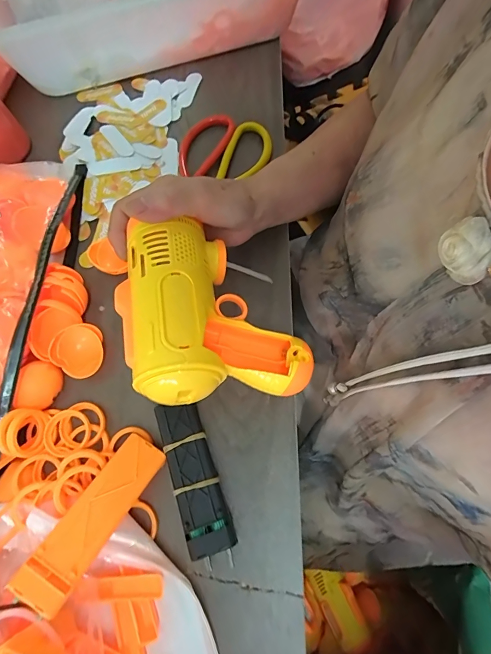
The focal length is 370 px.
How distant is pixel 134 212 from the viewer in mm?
239

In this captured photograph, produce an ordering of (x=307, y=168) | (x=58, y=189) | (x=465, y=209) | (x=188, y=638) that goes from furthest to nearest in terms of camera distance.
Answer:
(x=58, y=189) → (x=307, y=168) → (x=188, y=638) → (x=465, y=209)

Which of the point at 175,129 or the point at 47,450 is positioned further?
the point at 175,129

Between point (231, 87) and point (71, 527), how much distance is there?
452 millimetres

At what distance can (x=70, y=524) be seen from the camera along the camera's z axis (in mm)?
234

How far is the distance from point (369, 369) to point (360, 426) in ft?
0.18

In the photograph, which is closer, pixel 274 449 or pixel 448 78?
pixel 448 78

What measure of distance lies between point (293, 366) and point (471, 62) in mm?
189

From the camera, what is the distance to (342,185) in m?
0.34

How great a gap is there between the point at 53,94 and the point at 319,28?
0.52m

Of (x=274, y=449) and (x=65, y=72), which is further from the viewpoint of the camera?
(x=65, y=72)

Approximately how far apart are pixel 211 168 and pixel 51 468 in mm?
306

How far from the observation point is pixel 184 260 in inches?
9.63

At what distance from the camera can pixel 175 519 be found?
11.09 inches

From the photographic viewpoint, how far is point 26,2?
41.8 centimetres

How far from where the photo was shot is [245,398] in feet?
0.99

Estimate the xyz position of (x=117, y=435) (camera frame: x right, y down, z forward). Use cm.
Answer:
(-10.2, 8.7, 29.1)

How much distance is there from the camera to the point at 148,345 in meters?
0.22

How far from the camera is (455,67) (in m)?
0.20

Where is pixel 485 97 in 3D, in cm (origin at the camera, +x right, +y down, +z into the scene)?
(11.4, -10.9, 17.4)

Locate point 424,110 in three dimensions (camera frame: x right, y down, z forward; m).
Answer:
(0.101, -0.123, 0.207)

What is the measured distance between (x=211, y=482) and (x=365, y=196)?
224 mm

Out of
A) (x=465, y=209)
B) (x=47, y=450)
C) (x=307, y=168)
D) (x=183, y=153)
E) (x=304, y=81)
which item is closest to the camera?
(x=465, y=209)
